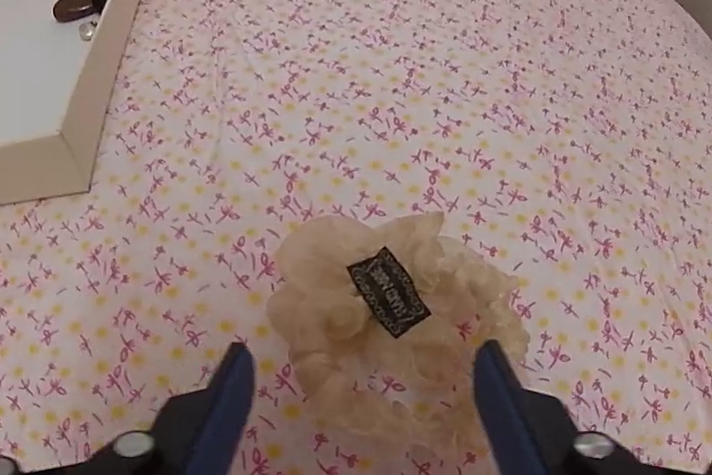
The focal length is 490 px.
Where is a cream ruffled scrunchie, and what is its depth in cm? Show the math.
Location: (317, 310)
Opposite edges: (282, 336), (523, 329)
Span in pixels = √((523 − 282)² + (336 − 329)²) = 241 px
True span ≈ 7.1 cm
Depth = focal length × true span ÷ span in pixels = 490 × 7.1 ÷ 241 = 14.4 cm
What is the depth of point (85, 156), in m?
0.176
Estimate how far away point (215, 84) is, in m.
0.220
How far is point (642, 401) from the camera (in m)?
0.141
